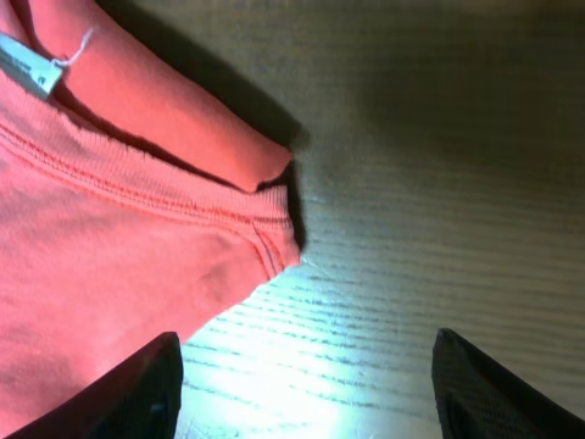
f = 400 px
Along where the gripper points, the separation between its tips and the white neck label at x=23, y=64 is 9 cm.
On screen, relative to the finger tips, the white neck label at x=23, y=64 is higher.
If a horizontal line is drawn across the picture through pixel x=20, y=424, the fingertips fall above it.
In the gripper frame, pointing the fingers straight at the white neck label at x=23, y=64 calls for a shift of 11 cm left and 6 cm up.
